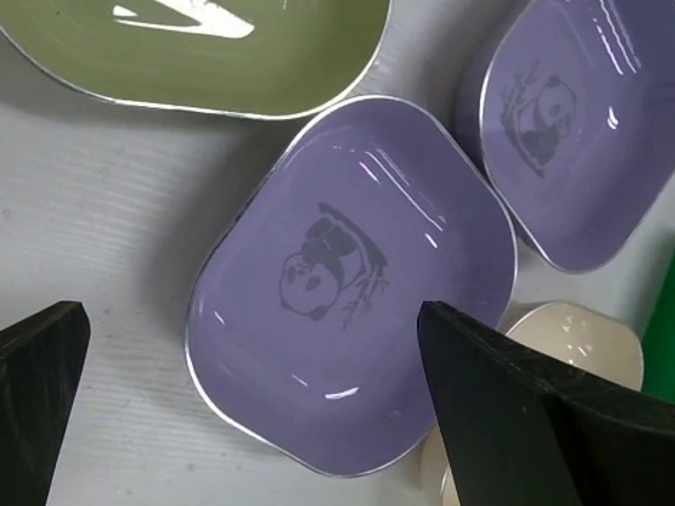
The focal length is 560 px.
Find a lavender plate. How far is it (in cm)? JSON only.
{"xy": [374, 221], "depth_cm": 25.9}
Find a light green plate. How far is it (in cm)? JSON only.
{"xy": [208, 6], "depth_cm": 20.7}
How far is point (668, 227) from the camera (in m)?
0.38
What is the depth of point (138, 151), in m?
0.21
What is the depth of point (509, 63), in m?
0.28
